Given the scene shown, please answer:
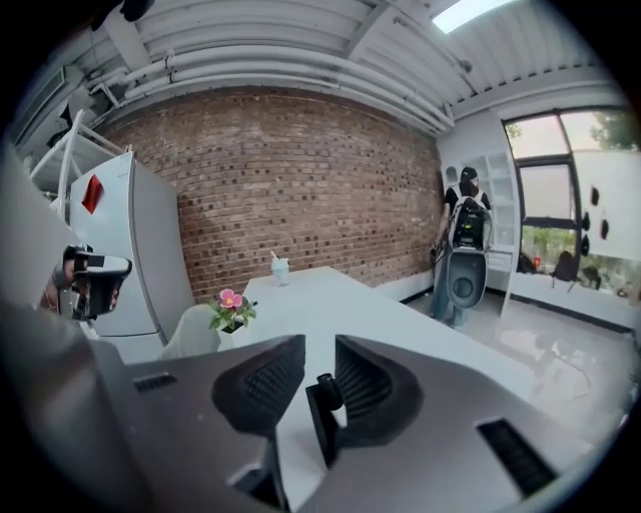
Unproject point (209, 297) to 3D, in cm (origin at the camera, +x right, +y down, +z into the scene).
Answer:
(-91.1, 30.6, 105.7)

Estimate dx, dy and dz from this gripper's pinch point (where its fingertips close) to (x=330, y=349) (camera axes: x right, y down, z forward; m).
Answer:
(0.028, 0.169, 0.237)

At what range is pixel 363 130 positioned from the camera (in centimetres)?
132.2

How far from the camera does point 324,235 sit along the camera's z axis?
1.332m

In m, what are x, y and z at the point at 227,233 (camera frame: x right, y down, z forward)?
(-0.719, -0.197, 1.050)

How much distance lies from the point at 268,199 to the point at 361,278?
1.143m

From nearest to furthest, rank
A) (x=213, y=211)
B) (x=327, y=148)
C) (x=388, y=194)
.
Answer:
(x=213, y=211) < (x=327, y=148) < (x=388, y=194)

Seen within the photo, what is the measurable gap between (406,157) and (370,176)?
745mm

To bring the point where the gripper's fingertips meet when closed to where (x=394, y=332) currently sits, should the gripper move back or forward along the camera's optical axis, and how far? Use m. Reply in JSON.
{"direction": "forward", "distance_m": 0.265}

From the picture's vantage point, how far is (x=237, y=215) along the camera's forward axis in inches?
41.62

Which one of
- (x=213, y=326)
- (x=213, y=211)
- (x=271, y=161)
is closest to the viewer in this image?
(x=213, y=326)

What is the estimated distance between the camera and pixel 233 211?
104.1cm

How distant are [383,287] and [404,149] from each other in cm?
176.8

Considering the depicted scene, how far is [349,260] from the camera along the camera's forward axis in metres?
1.458

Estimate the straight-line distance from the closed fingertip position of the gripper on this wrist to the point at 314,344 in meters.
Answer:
0.311

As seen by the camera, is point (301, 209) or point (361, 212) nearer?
point (301, 209)

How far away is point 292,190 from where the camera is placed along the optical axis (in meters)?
1.178

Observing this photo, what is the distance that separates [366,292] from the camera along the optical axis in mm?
658

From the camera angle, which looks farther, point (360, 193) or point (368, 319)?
point (360, 193)

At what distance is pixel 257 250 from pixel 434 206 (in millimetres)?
2390

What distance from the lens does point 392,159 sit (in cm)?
149.9

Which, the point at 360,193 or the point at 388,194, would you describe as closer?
the point at 360,193

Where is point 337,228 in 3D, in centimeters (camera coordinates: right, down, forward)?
(14.3, -28.0, 136.6)

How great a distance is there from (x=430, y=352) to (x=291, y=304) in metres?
0.505

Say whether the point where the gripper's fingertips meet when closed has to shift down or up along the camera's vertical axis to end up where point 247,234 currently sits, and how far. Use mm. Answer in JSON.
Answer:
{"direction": "up", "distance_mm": 245}

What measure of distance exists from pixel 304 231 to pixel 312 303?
2.581 feet

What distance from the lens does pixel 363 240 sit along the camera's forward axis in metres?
1.487
